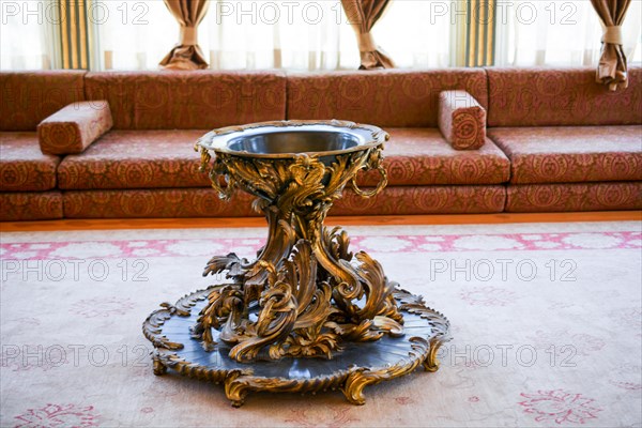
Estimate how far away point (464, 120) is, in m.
5.297
